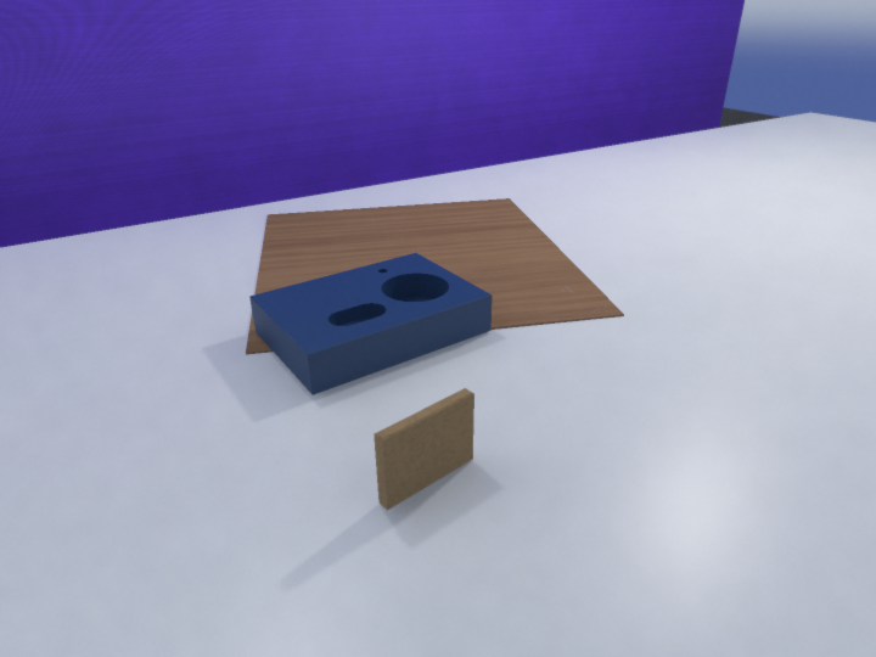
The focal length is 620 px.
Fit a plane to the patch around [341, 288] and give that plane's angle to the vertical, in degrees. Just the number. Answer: 90
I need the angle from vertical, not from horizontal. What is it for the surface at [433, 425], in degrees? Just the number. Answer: 0
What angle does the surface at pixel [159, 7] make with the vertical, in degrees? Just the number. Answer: 0
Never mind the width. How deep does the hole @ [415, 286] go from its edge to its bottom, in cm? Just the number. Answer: 1.8
